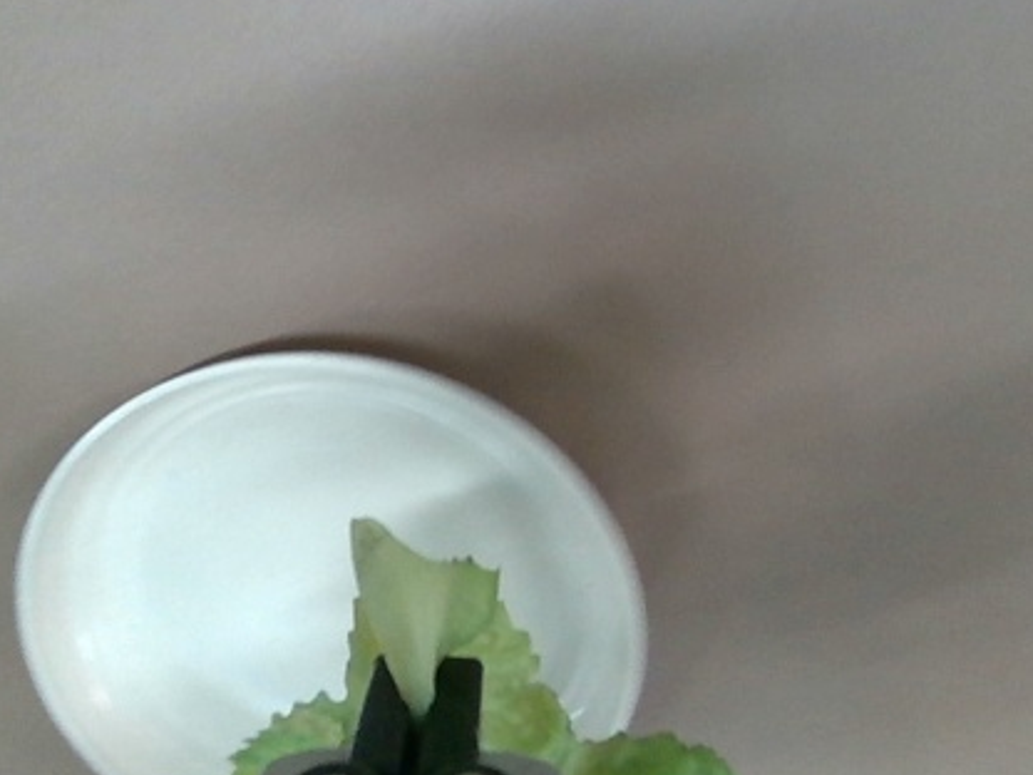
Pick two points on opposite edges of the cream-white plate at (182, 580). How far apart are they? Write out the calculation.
True span: about 19.7 cm
Opposite edges: (18, 611), (609, 515)
Span in the image = sqrt((609 - 18)^2 + (611 - 515)^2) = 599 px
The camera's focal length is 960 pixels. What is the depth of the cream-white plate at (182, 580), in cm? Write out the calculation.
Distance = focal length * true span / span in the image = 960 * 19.7 / 599 = 31.6 cm
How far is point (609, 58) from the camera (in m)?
0.26
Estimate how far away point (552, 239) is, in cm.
28.2
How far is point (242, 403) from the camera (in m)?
0.30
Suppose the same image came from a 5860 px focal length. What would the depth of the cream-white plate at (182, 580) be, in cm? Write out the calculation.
Distance = focal length * true span / span in the image = 5860 * 19.7 / 599 = 192.7 cm
